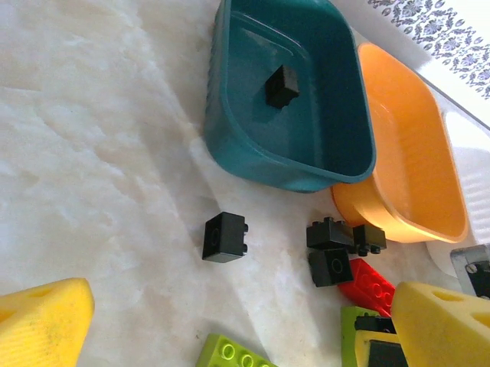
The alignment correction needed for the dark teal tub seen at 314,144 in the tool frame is 8cm right and 4cm down.
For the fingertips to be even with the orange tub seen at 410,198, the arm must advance 29cm.
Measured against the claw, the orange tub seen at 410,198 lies right.
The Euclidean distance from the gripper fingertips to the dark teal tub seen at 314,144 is 27cm.
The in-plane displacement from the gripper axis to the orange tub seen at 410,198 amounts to 23cm right and 12cm down.
